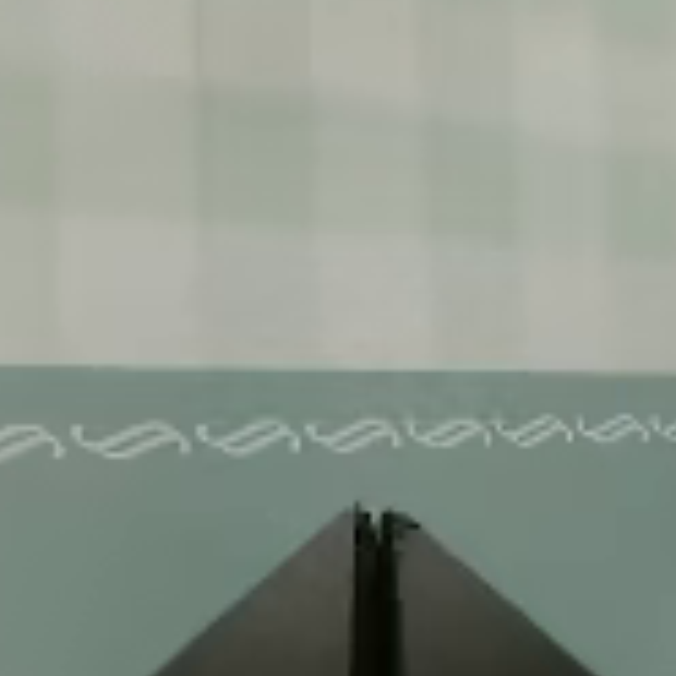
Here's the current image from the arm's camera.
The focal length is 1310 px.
Prompt: Distance of pixel [482, 324] from the lens? I need it in inches.
Response: 16.1

Prompt: What's the camera's distance to pixel [95, 8]? I need it in inches.
Response: 13.7

Prompt: How far from pixel [400, 193] is pixel [95, 8]? I need it in inches.
Response: 4.1

Prompt: I'm trying to tell which is farther from the camera, pixel [607, 569] or pixel [204, 215].
Response: pixel [607, 569]

